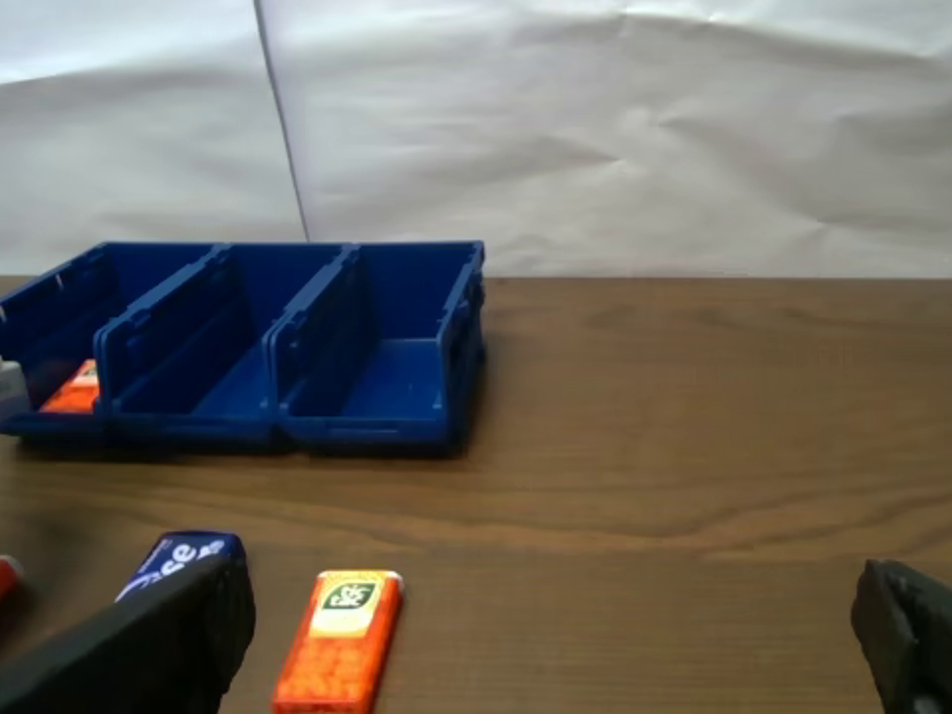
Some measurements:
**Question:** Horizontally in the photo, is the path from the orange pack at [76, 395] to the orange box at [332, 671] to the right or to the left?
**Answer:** Right.

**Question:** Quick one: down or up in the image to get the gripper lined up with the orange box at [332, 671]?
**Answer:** Down.

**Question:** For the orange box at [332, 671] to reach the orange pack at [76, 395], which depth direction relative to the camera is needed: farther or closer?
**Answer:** Farther.

